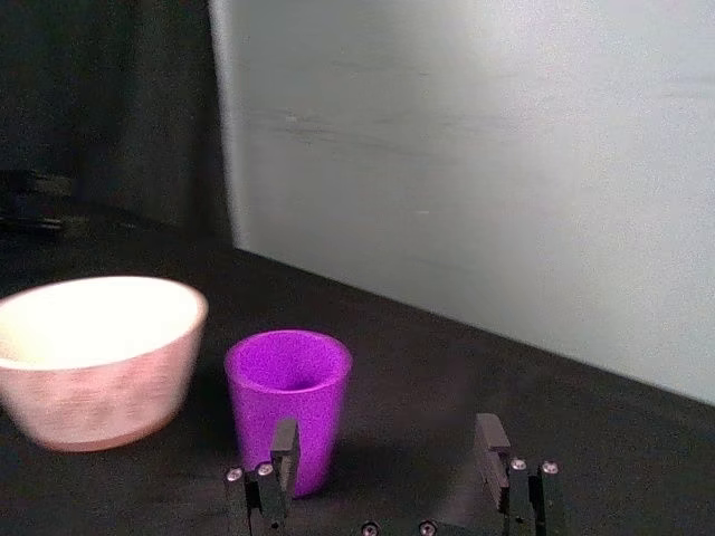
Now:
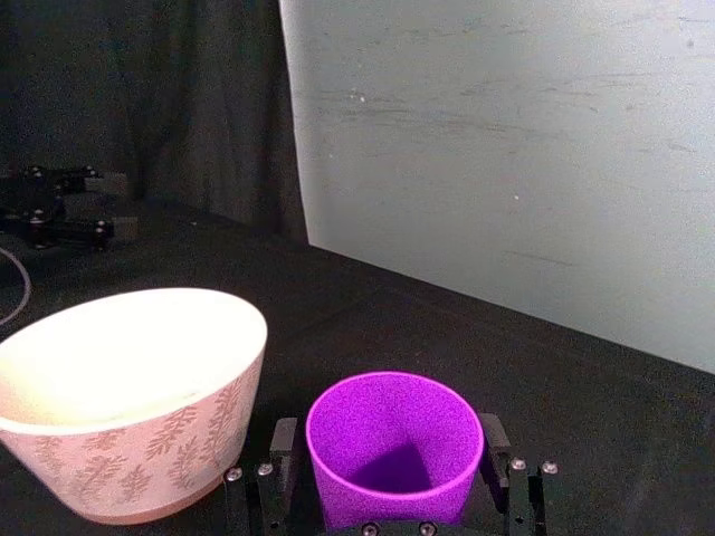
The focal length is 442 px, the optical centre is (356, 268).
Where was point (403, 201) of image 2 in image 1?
[327, 212]
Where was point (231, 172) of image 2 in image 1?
[164, 179]
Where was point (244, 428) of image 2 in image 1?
[186, 379]
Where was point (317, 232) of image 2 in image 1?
[247, 237]
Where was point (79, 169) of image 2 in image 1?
[27, 171]
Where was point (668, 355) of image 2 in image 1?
[538, 345]
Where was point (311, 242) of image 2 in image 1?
[240, 246]
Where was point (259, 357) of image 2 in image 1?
[200, 327]
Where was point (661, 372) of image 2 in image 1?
[506, 346]
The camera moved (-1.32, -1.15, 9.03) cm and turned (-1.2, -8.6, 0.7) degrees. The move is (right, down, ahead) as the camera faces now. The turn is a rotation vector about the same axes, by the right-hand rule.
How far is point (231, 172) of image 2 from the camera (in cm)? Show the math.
Match in image 1: (164, 179)
Lens distortion: small
Without the rotation = (164, 179) rotated by (1.2, 8.6, -0.7) degrees = (237, 176)
Shift in x = 237 - 231 = 6 px, too small to triangulate
Estimated depth ≈ 93.2 cm
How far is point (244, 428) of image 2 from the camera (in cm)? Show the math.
Match in image 1: (186, 379)
Lens distortion: small
Without the rotation = (186, 379) rotated by (1.2, 8.6, -0.7) degrees = (260, 366)
Shift in y = 366 - 428 = -62 px
Pixels from centre = 366 - 268 = 98 px
Depth = (focal length * move down - pixels from centre * move ahead) / shift = (442 * (-1.15) - 98 * 9.03) / (-62) = (-508.3 - 884.94) / (-62) = -1393.24 / (-62) = 22.5 cm
